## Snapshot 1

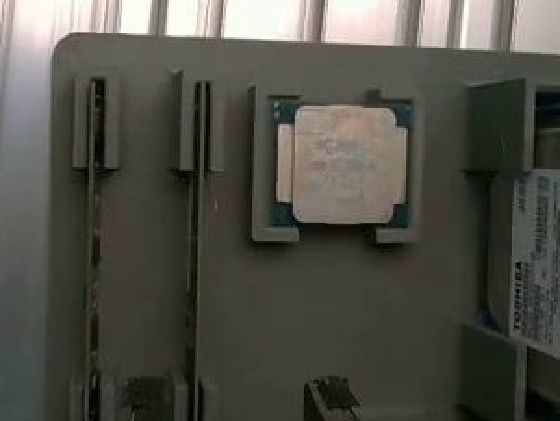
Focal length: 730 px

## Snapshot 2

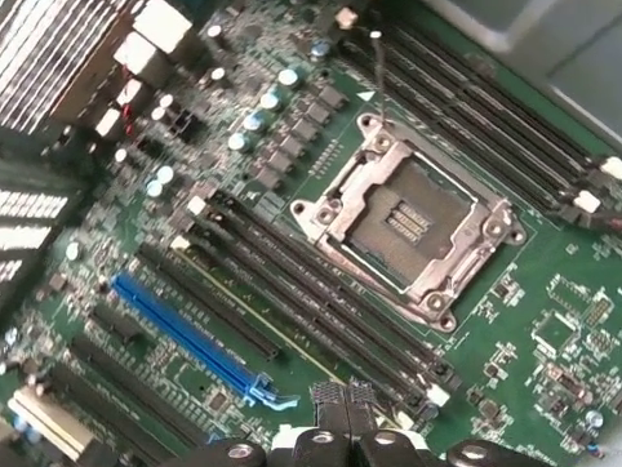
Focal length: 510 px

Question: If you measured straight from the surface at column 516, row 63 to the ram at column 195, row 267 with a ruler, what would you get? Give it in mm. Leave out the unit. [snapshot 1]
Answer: 152

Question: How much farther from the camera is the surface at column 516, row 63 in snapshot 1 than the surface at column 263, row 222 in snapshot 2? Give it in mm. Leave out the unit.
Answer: 41

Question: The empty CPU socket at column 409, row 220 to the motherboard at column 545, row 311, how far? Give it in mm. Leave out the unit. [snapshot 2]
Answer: 83

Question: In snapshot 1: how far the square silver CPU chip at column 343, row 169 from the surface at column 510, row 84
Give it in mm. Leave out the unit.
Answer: 65

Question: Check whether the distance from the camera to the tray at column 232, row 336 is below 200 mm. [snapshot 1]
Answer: No

